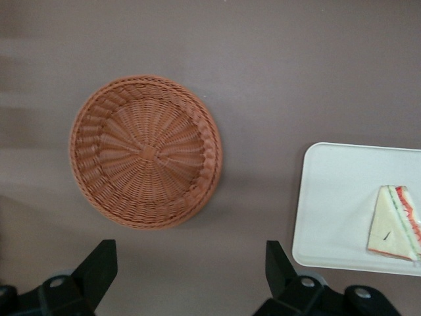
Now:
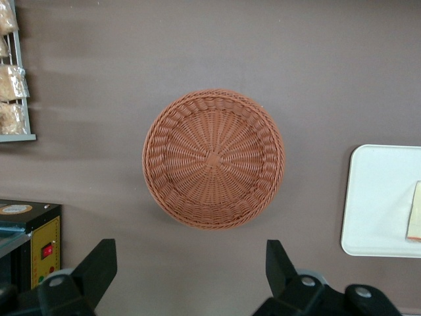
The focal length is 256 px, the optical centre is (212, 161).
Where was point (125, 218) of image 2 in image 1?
[60, 212]
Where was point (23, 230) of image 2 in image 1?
out of view
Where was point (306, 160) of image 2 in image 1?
[254, 158]
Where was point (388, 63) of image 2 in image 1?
[348, 50]
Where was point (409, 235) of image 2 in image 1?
[369, 246]
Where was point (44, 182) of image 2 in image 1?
out of view
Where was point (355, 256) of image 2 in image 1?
[308, 267]
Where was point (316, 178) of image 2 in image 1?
[265, 177]
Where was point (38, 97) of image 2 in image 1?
out of view
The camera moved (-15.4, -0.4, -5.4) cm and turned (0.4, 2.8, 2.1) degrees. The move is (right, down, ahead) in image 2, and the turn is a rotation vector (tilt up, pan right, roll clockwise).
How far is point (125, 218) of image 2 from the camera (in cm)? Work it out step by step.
Same point in image 1: (60, 212)
Lens distortion: small
Without the rotation = (60, 212) rotated by (-0.4, -2.8, -2.1) degrees = (44, 221)
Disparity in x = 44 − 125 = -81 px
Pixels from centre = 44 − 212 = -168 px
Depth = (focal length × move right − pixels from centre × move ahead) / disparity = (256 × (-15.4) − (-168) × (-5.4)) / (-81) = (-3942.4 − 907.2) / (-81) = -4849.6 / (-81) = 59.9 cm
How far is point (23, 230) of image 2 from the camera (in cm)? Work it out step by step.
Same point in image 1: out of view, so can't triangulate
Depth by eye ≈ 47.9 cm
